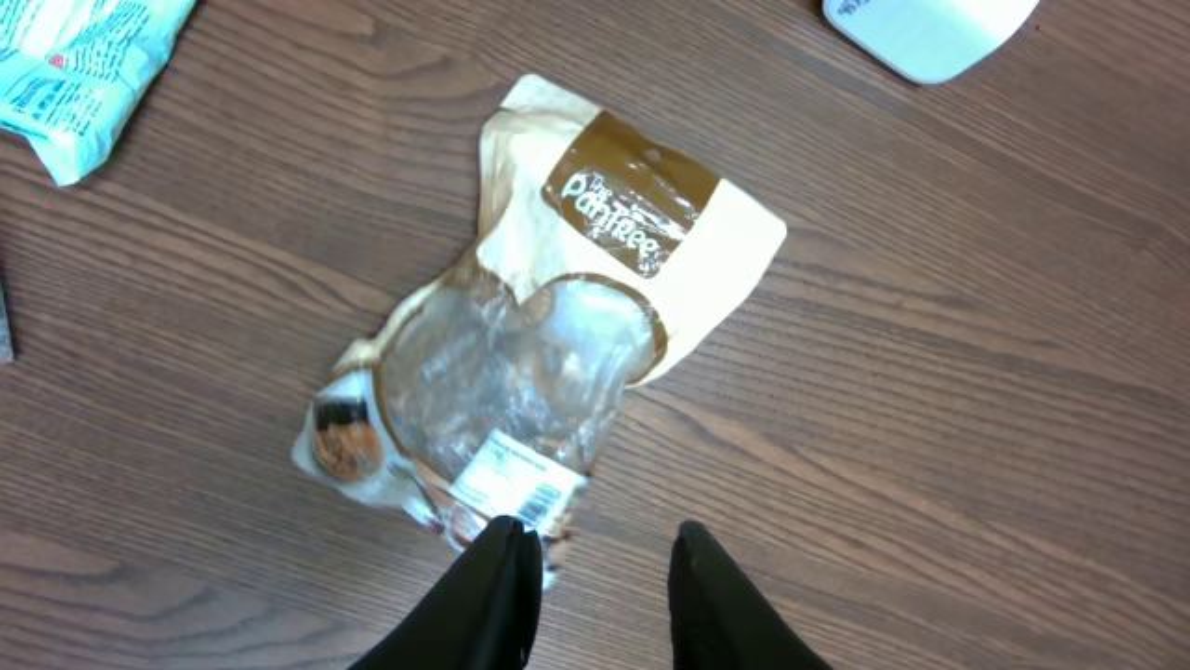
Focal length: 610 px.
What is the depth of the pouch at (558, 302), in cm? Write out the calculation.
Physical size ~ 21.7 cm
Edges: (420, 522), (657, 146)
Apparent size = sqrt((657 - 420)**2 + (522 - 146)**2) = 444 px
Depth = focal length * physical size / apparent size = 610 * 21.7 / 444 = 29.8 cm
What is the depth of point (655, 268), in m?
0.292
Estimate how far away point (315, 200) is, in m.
0.291
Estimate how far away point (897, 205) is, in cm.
35.6
